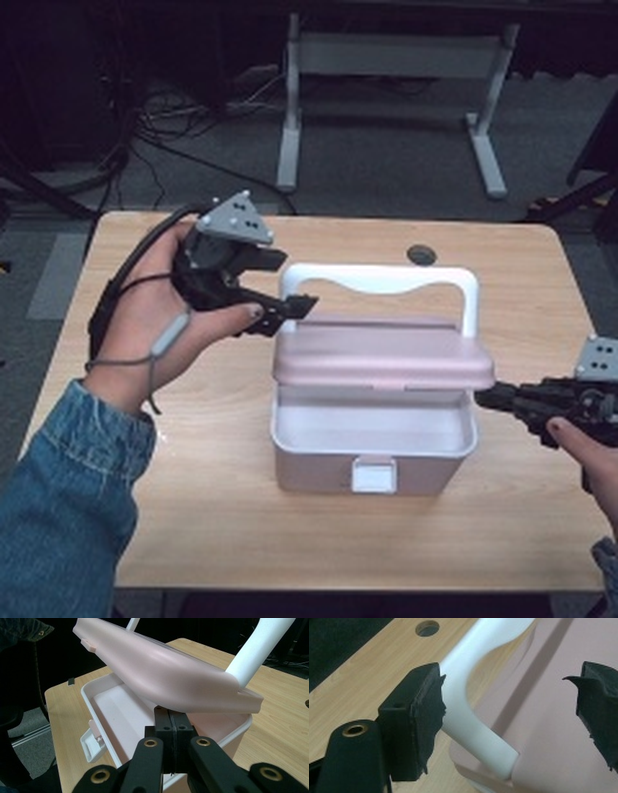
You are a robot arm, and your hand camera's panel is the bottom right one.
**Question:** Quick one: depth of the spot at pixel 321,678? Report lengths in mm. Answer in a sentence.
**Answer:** The estimated depth of the spot at pixel 321,678 from the camera is 1392 mm.

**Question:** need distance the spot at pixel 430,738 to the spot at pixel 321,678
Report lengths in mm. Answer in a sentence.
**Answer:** As the crow flies, the spot at pixel 430,738 to the spot at pixel 321,678 is 1489 mm.

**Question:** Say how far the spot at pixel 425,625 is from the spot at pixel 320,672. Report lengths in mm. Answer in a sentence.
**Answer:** Between the spot at pixel 425,625 and the spot at pixel 320,672, the distance is 1108 mm.

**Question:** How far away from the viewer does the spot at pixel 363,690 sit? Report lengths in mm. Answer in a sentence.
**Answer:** Along the camera's viewing axis, the spot at pixel 363,690 is 461 mm out.

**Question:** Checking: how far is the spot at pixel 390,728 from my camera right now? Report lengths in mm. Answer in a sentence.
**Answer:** The spot at pixel 390,728 appears at a camera distance of 80 mm.

